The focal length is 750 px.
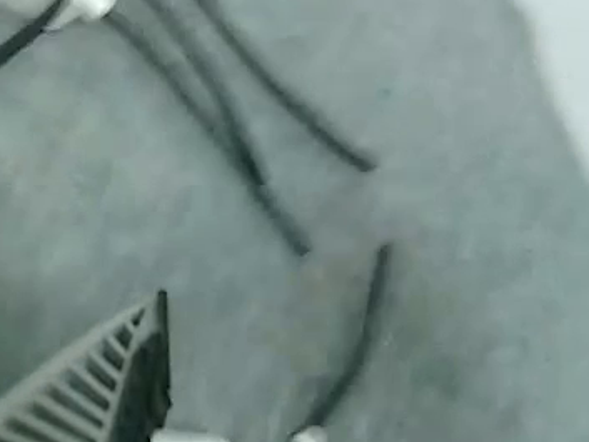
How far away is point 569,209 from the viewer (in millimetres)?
597

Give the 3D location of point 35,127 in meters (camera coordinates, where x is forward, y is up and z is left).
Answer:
(0.237, 0.030, 0.083)

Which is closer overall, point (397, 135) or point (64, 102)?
point (64, 102)

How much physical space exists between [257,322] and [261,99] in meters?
0.12

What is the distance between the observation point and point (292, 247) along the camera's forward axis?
12.26 inches

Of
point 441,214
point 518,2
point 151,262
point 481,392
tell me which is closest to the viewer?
point 151,262

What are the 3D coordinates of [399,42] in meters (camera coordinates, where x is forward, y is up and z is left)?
(0.499, 0.118, -0.069)

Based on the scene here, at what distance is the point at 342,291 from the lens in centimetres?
32.4

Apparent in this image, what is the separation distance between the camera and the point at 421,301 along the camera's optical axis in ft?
1.21

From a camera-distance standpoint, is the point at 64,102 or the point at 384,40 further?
the point at 384,40

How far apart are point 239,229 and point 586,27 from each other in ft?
1.77

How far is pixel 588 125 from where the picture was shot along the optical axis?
69.5 centimetres

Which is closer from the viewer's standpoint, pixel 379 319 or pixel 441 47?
pixel 379 319

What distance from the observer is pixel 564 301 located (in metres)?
0.51

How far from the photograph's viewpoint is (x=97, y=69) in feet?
0.89

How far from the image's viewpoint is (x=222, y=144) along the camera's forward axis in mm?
305

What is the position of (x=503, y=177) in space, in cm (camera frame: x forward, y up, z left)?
(52.4, 3.0, -14.2)

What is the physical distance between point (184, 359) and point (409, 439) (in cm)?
11.7

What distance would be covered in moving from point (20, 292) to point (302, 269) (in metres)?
0.13

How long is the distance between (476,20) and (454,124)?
0.18 metres

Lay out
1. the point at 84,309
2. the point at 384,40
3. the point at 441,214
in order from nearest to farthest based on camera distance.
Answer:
the point at 84,309 → the point at 441,214 → the point at 384,40

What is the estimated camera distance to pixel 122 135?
10.43 inches

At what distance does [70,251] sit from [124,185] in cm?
3.7
